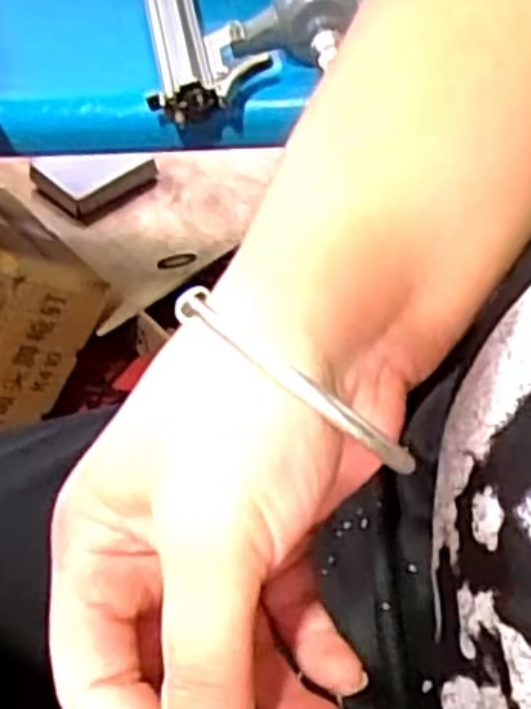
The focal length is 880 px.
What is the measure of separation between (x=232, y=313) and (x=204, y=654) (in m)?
0.074

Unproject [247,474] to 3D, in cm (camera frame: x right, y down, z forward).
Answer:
(-0.4, 2.5, 17.9)

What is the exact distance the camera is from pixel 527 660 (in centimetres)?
16.9

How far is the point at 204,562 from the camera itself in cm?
17.8

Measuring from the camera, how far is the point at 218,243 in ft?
3.536

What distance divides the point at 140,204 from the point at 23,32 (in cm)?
46.2

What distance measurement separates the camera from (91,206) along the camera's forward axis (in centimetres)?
115.6

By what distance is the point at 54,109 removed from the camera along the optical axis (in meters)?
0.621

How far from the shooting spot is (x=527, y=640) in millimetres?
168

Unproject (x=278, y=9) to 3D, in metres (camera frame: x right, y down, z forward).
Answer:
(0.009, -0.223, 0.586)

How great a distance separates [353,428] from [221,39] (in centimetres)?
46.1

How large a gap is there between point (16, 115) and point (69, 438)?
0.288m

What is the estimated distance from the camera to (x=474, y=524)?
18.7 cm

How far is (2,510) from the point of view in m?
0.417

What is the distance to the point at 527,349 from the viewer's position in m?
0.186

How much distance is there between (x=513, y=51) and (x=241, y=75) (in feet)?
1.242

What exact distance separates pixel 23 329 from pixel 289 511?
0.773 m

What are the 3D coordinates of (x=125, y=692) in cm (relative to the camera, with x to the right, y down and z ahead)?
(-3.3, 7.9, 20.2)
